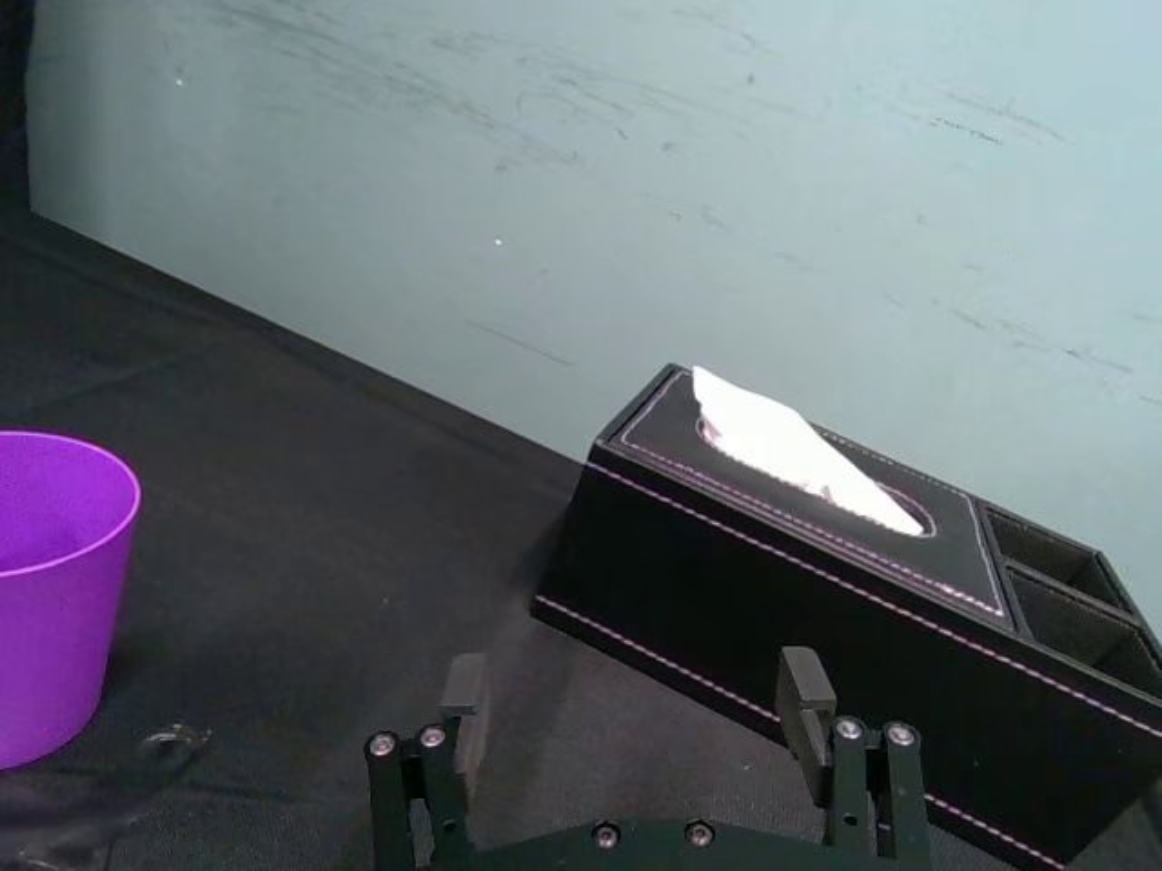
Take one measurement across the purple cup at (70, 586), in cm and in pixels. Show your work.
Real size ≈ 9.0 cm
Endpoints: (70, 438), (70, 741)
Size in pixels = 741 − 438 = 303 px
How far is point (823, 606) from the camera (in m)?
0.273
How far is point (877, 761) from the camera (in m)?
0.148
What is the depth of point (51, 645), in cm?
18.0
